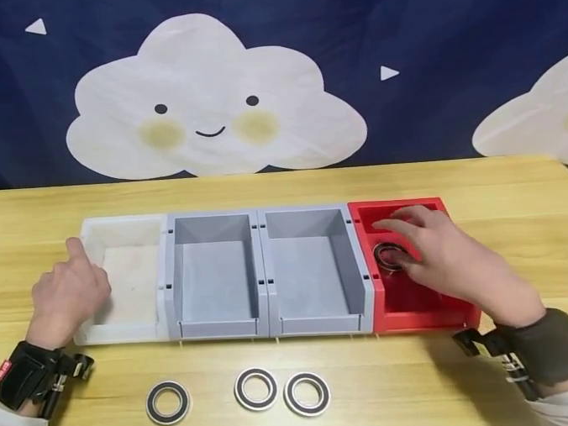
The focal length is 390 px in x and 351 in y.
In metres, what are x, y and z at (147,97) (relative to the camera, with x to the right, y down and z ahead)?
(-0.191, -0.182, 0.535)

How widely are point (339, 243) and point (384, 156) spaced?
0.676ft

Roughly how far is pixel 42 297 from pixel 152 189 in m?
0.268

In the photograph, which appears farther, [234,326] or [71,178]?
[71,178]

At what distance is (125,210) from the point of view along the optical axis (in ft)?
1.909

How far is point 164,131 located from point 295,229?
0.854 ft

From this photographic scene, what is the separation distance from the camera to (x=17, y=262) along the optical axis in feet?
1.751

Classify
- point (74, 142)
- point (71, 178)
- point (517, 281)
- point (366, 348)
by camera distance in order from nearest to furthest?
point (517, 281), point (366, 348), point (74, 142), point (71, 178)

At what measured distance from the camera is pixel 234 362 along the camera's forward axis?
0.484 metres

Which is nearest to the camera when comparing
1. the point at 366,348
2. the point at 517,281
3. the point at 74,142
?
the point at 517,281

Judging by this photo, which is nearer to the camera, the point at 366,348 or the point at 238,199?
the point at 366,348

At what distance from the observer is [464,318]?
1.722 ft

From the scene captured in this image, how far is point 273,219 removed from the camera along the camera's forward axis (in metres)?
0.572

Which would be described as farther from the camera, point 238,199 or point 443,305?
point 238,199

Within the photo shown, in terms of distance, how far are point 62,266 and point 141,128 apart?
0.857 ft

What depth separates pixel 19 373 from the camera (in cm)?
34.4

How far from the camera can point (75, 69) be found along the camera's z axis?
473mm

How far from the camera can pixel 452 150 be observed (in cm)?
72.5

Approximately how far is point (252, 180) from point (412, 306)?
1.040 ft

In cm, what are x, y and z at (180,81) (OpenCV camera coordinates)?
(-14.1, -20.1, 52.7)

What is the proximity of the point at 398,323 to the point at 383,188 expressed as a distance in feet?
0.892

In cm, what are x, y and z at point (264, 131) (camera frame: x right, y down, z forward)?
(-3.1, -14.2, 62.6)

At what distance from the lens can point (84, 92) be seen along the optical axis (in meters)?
0.503
